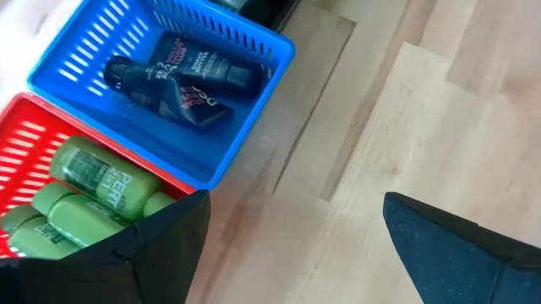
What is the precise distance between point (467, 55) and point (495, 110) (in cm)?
5.3

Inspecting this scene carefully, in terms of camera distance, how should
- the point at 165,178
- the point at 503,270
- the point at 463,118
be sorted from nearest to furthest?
the point at 503,270 → the point at 165,178 → the point at 463,118

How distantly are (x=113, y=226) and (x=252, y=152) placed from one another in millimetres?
112

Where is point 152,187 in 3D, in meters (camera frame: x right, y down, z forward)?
(-0.089, 0.024, 0.202)

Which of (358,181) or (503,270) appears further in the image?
(358,181)

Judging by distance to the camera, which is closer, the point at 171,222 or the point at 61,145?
the point at 171,222

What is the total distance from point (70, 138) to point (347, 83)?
0.742 feet

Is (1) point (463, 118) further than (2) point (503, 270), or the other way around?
(1) point (463, 118)

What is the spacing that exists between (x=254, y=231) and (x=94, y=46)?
0.622 feet

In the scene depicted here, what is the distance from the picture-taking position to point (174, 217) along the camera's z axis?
80mm

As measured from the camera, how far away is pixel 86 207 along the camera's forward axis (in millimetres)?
186

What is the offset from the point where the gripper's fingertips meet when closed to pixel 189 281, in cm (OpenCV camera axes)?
(-3.7, 2.2, -2.1)

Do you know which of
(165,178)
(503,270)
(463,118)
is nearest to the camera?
(503,270)

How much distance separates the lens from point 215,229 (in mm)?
216

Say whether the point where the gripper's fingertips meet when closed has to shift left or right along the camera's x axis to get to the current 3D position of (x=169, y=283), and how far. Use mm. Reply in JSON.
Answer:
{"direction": "left", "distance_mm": 39}

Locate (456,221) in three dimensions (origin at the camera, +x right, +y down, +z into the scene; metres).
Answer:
(0.052, 0.019, 0.077)

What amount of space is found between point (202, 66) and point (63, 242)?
0.519 feet

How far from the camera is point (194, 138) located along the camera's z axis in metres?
0.23

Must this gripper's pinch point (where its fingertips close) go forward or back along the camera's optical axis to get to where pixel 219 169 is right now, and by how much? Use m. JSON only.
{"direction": "forward", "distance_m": 0.056}

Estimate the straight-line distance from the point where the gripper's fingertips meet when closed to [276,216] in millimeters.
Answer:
110

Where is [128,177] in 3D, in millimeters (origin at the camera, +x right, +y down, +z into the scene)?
(-105, 17, 199)

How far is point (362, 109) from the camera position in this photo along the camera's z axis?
0.749 ft

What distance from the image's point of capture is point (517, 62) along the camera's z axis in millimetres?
230

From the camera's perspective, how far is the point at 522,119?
0.726 feet

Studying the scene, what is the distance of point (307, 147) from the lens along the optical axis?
0.22 m

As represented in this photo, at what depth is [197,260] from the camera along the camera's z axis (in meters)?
0.09

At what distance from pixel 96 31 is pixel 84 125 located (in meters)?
0.08
